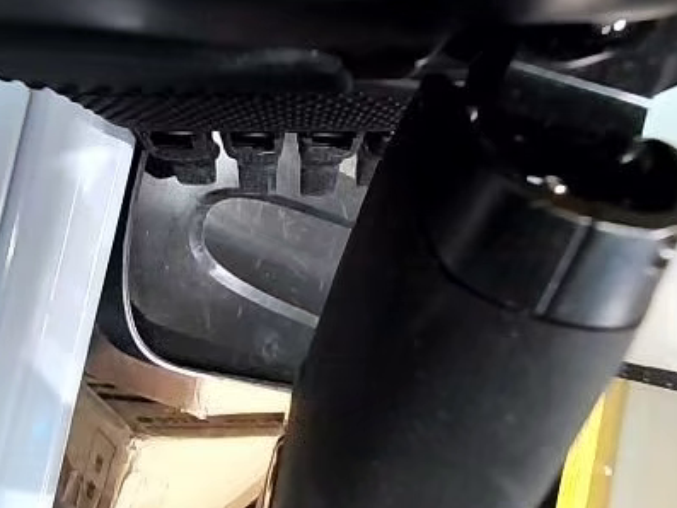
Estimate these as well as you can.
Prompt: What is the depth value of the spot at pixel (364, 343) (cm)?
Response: It's roughly 6.6 cm from the lens.

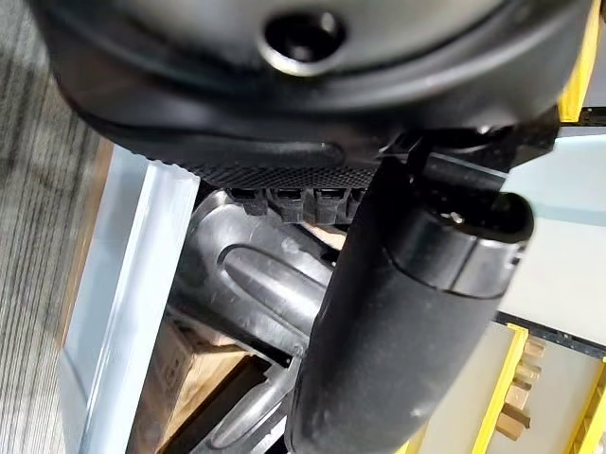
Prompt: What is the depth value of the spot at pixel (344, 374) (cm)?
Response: It's roughly 6.9 cm from the lens.

